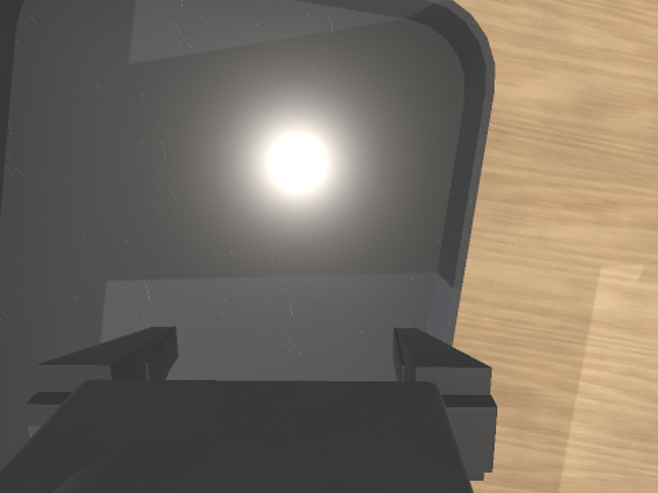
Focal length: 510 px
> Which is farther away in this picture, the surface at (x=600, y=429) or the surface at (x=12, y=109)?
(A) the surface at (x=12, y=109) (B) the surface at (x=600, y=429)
(B)
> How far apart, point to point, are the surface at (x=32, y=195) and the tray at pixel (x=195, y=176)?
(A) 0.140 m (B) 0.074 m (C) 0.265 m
(B)
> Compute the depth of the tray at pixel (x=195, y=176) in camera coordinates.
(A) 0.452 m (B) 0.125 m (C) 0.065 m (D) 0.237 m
(D)
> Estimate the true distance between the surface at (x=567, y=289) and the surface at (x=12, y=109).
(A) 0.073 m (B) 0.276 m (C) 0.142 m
(B)
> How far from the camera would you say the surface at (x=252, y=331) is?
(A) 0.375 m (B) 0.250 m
(B)
